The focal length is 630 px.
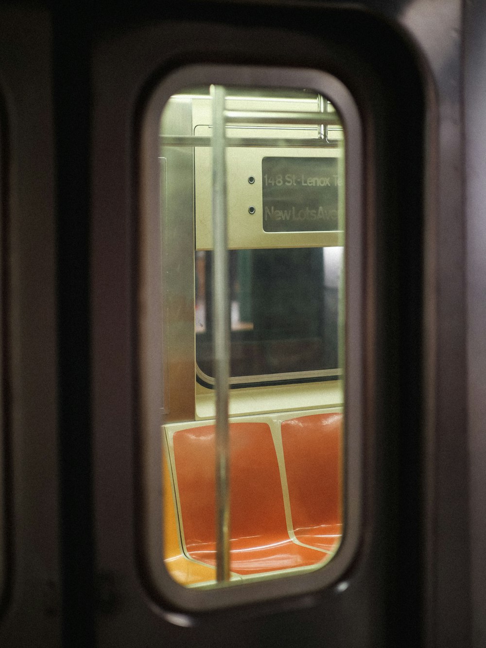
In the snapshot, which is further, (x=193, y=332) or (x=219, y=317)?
(x=193, y=332)

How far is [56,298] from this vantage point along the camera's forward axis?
3.76 ft

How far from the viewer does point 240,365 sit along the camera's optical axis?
3.12m

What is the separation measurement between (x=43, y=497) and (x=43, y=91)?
74 centimetres

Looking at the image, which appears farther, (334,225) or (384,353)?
(334,225)

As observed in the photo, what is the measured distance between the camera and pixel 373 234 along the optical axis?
129 centimetres

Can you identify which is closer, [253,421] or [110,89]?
[110,89]

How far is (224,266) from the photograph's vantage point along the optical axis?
1261 mm

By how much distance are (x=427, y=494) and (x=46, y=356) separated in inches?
31.8

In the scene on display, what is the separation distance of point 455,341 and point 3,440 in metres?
0.90

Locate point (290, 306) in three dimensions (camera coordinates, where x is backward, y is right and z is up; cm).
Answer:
(-334, 25, 10)

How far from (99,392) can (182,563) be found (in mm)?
784

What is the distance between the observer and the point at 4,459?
1139mm

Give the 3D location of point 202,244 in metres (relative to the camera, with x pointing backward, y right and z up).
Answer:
(-2.80, -0.18, 0.35)

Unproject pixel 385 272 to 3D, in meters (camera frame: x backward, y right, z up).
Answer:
(-1.31, 0.30, 0.11)

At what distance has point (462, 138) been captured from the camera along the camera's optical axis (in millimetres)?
1272

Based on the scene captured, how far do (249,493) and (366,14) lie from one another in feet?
6.59

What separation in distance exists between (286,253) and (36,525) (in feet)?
7.26

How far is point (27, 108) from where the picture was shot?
112 cm

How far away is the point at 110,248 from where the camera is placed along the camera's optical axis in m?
1.16

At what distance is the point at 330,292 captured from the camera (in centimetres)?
314
